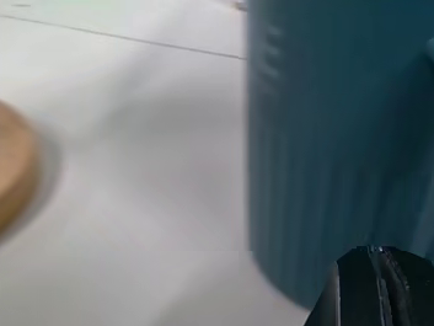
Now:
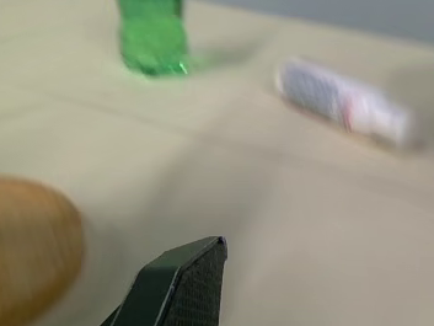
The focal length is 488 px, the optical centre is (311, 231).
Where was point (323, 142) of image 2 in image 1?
hidden
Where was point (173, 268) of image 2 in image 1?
on the gripper
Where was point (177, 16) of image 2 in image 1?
out of view
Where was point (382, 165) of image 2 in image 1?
hidden
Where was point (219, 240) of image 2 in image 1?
on the gripper
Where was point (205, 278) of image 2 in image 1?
on the gripper
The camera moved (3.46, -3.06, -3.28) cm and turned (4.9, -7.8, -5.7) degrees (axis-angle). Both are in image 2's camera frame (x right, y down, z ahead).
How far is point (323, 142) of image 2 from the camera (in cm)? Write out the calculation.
In image 1: hidden, so can't triangulate
Estimated depth ≈ 38.0 cm
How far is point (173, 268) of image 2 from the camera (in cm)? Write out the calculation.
In image 1: it moves with the camera, so can't triangulate
Estimated depth ≈ 7.5 cm
